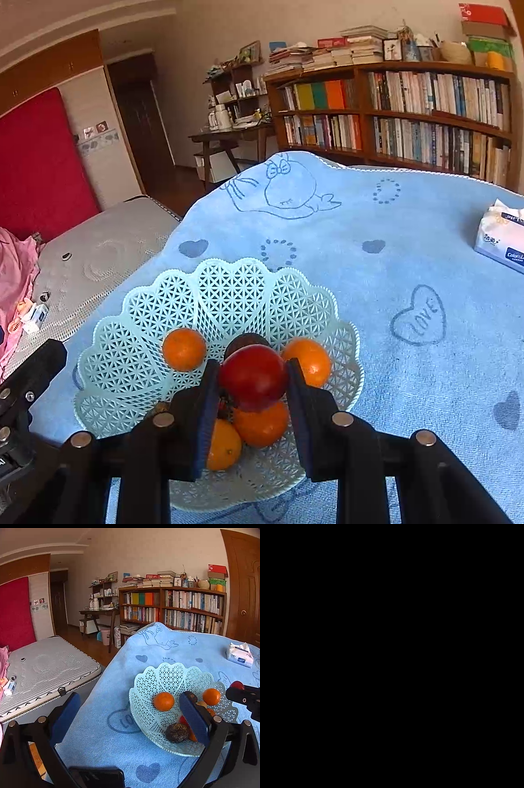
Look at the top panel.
What's the grasp width for the orange at column 183, row 349? -> 4.0 cm
I want to know how far the blue cloth at column 459, row 359 is from the camera. -> 19.1 cm
Need depth of the lattice basket at column 210, row 291 from the camera. -> 27.2 cm
Let me check the distance from the orange at column 183, row 349 to the red fruit at column 254, row 376. -> 13.4 cm
